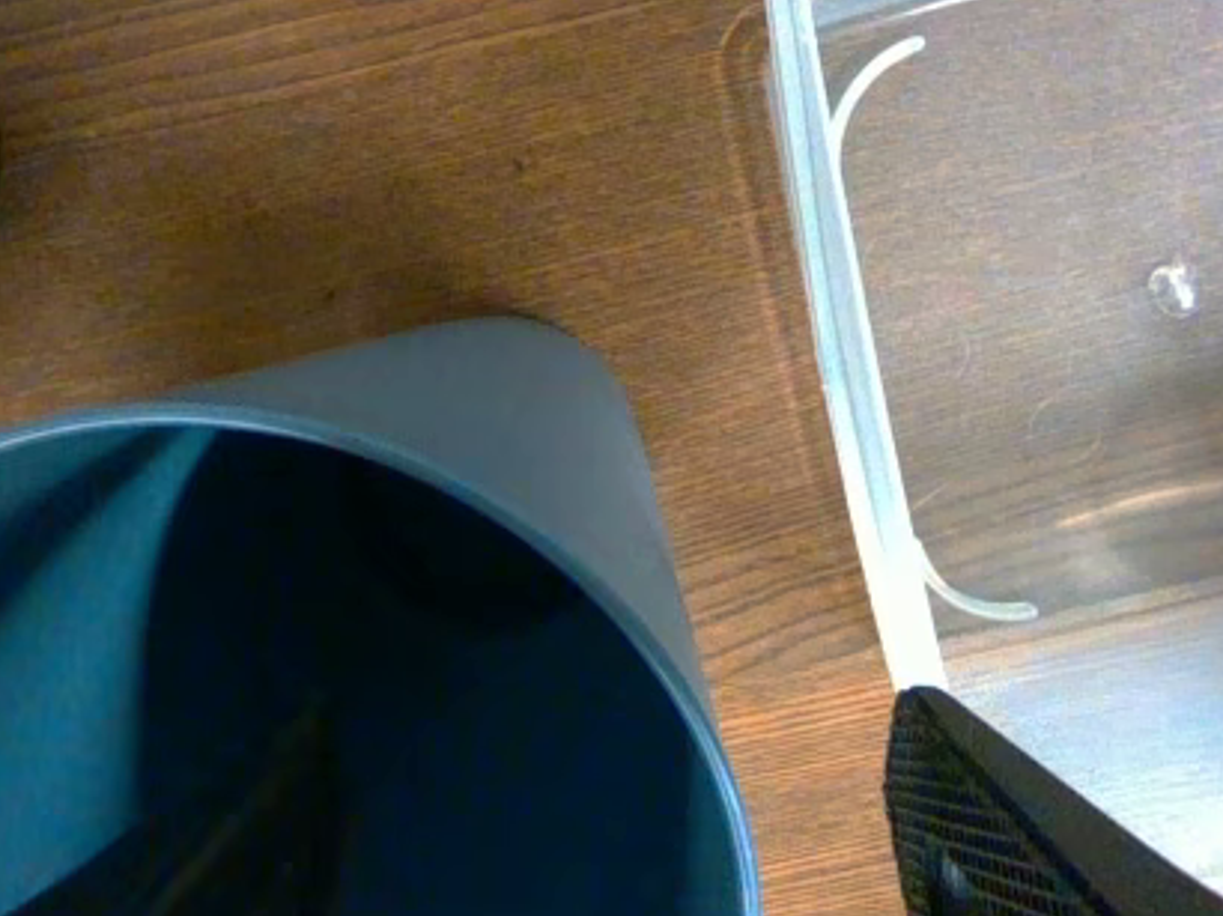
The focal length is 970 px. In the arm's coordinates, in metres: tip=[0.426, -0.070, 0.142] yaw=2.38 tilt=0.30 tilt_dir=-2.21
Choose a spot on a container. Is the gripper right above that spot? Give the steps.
Container: at (1179, 85)
Spot straight below the gripper: (646, 439)
Error right in the picture ≈ 0.123 m
Error up in the picture ≈ 0.087 m
Picture right, in the arm's axes = (cos(yaw), sin(yaw)) = (cos(2.38), sin(2.38)) = (-0.724, 0.690)
Picture up, in the arm's axes = (-sin(yaw), cos(yaw)) = (-0.690, -0.724)
Move = error right × picture right + error up × picture up = 0.123 × (-0.724, 0.690) + 0.087 × (-0.690, -0.724) = (-0.149, 0.022) m
Goal = tip + move = (0.426, -0.070) + (-0.149, 0.022) = (0.277, -0.048) m
Distance to move = √((-0.149)² + 0.022²) = 0.151 m
Lined up (within 0.02 m)? 0.151 ≥ 0.02, so no
